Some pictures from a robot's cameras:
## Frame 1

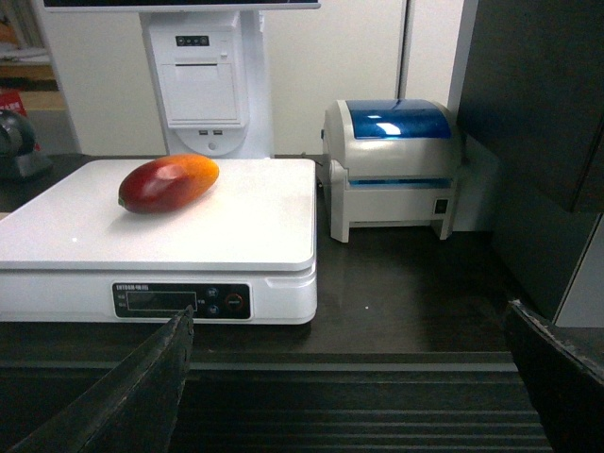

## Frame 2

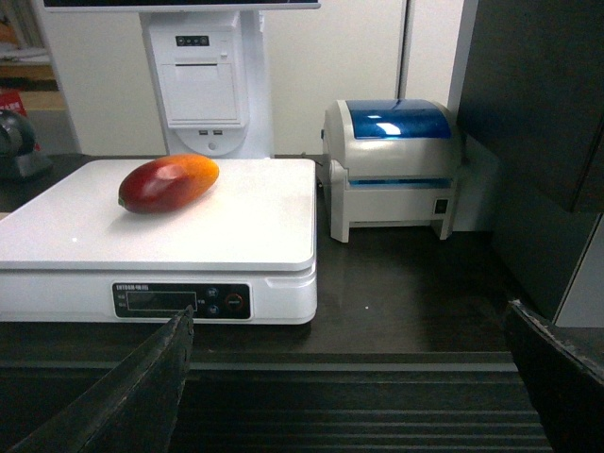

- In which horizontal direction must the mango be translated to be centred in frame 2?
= right
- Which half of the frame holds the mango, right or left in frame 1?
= left
